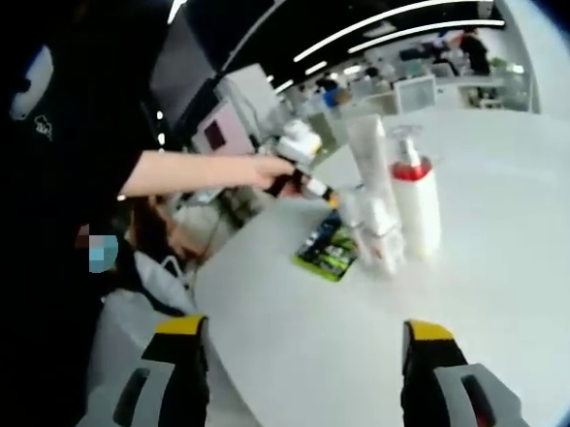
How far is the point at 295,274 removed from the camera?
328mm

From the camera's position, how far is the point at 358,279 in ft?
0.836

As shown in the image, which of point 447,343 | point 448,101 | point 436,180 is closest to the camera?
point 447,343

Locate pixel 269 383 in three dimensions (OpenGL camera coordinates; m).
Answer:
(-0.023, -0.203, -0.184)

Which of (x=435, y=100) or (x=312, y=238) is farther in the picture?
(x=435, y=100)

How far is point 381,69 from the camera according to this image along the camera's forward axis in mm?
3451

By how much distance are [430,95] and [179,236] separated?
8.134 feet

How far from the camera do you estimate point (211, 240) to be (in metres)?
1.685

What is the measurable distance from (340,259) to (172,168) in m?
0.325

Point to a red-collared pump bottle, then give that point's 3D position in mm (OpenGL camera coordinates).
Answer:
(415, 205), at (137, 10, -186)

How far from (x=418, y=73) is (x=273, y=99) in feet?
10.968

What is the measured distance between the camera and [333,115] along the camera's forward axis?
2623 mm

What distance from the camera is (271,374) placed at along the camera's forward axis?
0.639 ft

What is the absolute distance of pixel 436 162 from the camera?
0.372m

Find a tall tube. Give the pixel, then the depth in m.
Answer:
[371, 168], 0.214 m

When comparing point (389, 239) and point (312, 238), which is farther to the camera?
point (312, 238)

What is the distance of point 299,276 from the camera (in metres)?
0.320

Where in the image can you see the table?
(522, 304)

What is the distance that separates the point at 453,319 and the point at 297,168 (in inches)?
12.86

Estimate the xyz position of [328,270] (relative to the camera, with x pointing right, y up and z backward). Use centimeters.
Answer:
(6.4, -8.5, -29.3)
